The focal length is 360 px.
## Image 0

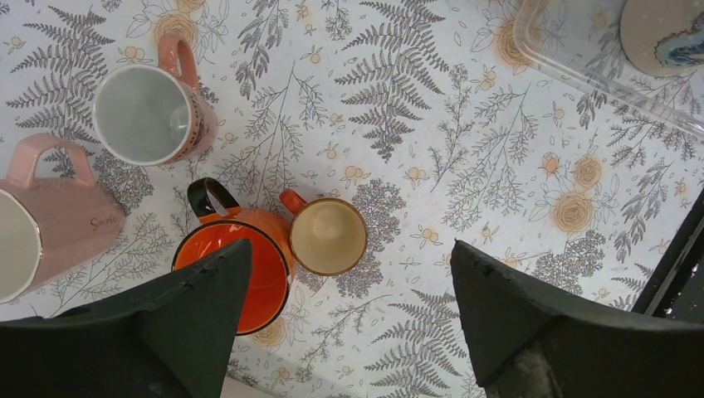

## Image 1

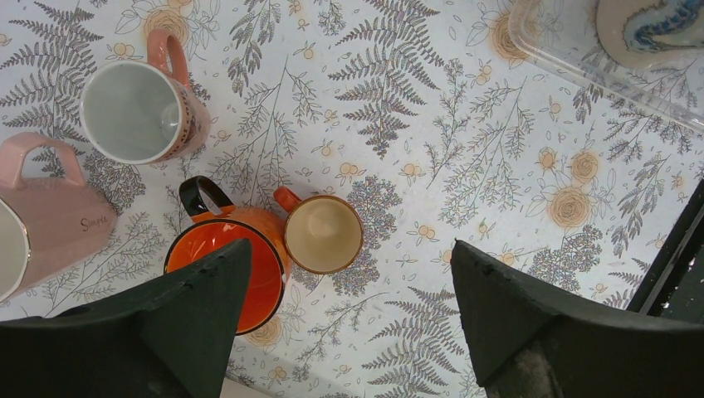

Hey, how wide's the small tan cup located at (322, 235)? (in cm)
To grasp the small tan cup located at (322, 235), the gripper must open about 6.1 cm.
